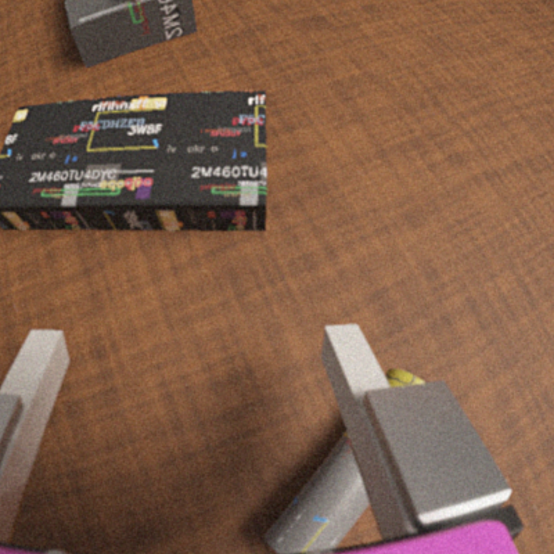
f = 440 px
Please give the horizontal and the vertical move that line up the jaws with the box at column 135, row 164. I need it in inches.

Left by 0.9 inches, up by 1.2 inches

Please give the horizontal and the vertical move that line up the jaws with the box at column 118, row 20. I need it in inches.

Left by 1.7 inches, up by 3.8 inches

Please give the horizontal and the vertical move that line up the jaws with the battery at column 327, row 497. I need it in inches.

Right by 1.5 inches, down by 1.8 inches

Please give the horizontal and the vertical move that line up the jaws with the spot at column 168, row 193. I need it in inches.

Left by 0.4 inches, up by 0.9 inches

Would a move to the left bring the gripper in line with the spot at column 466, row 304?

Nope

